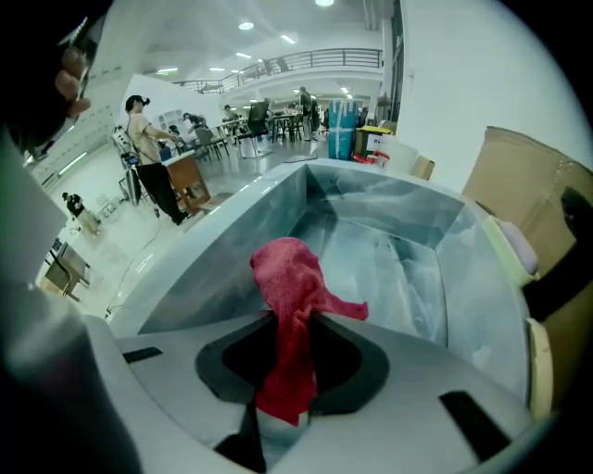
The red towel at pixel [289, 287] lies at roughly 10.3cm from the camera.
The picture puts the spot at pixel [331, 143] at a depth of 184.7cm.
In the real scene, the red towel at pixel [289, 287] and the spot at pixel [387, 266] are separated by 22.3cm, point to point.
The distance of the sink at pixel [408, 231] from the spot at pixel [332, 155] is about 218.4cm.
